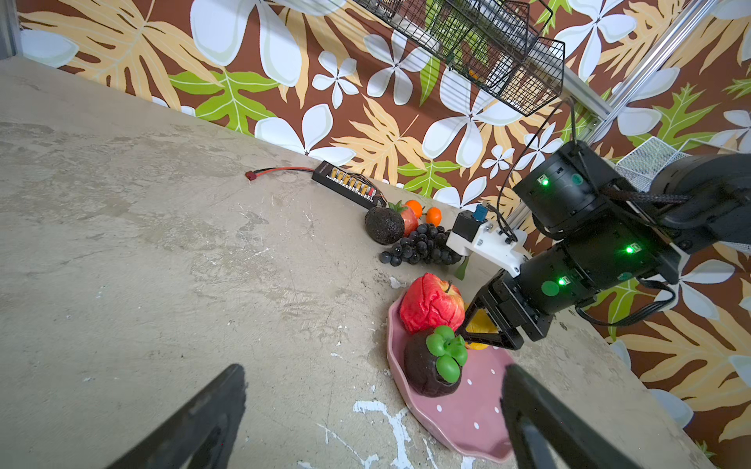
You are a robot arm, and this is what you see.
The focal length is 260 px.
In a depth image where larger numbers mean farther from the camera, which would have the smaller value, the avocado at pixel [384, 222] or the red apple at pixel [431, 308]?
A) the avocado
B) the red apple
B)
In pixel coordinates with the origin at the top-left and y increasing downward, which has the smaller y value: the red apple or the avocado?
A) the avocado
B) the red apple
A)
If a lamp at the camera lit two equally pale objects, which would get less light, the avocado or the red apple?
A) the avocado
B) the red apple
A)
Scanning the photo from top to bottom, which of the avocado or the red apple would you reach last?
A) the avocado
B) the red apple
B)
